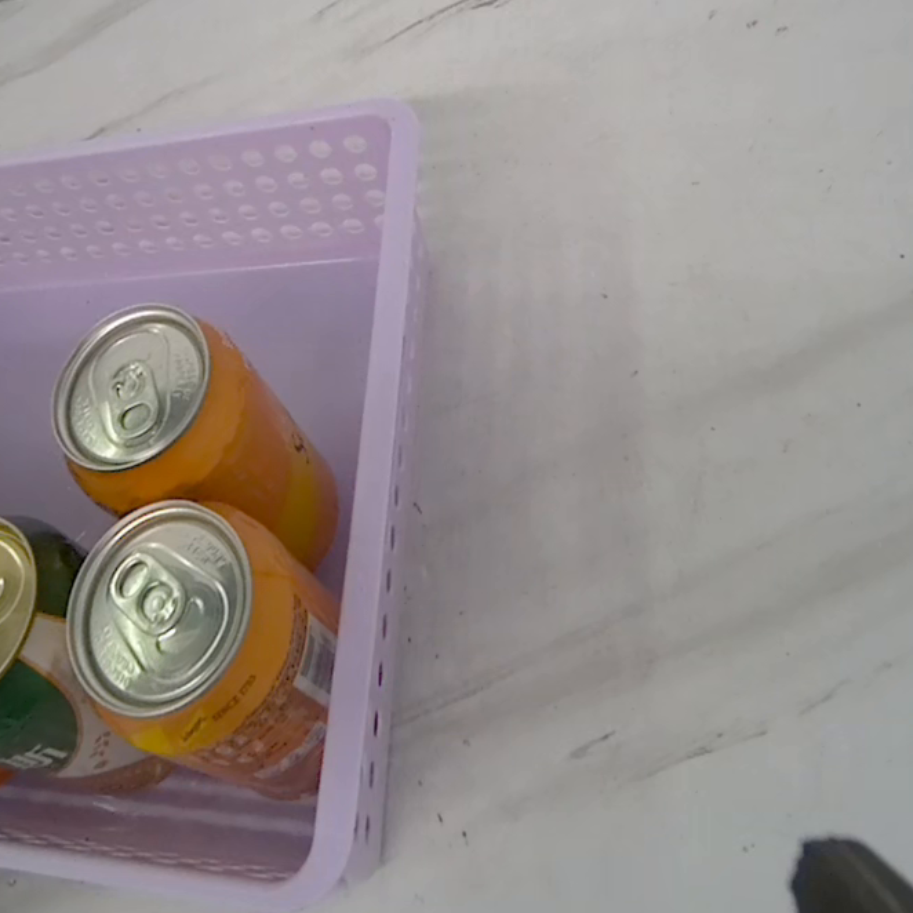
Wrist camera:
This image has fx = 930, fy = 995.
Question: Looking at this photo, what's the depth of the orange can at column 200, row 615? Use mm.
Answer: 243 millimetres or so.

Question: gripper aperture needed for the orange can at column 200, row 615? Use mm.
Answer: The orange can at column 200, row 615: about 76 millimetres.

